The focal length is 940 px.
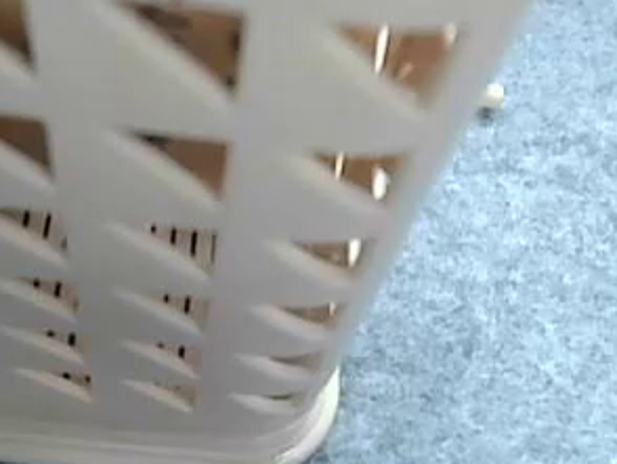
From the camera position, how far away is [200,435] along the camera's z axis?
6.33 inches

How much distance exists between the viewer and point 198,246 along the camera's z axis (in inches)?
4.15

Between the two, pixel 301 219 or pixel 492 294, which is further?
pixel 492 294

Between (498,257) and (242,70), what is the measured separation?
13.3 centimetres

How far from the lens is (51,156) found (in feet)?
0.296

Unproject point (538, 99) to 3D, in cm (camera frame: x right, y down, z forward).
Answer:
(5.3, -3.0, 22.5)

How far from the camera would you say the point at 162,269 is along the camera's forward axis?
0.109 metres

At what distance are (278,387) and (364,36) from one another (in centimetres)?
7.2

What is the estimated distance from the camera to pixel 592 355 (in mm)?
194

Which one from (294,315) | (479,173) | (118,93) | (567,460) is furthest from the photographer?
(479,173)

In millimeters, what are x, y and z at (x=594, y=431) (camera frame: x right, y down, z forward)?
(56, 39, 186)

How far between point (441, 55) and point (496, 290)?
12.6cm

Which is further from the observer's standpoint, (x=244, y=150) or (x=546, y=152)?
(x=546, y=152)

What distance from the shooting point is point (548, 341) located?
0.195 m

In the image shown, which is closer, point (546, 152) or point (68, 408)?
point (68, 408)

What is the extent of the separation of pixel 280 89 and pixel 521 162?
144 mm

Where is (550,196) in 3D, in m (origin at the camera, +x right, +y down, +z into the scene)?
(0.053, -0.008, 0.212)

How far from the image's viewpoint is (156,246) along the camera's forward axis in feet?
0.342

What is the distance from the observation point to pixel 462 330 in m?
0.193

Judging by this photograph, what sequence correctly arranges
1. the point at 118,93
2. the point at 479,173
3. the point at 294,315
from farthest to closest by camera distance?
1. the point at 479,173
2. the point at 294,315
3. the point at 118,93

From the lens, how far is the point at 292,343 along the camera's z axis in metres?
0.125
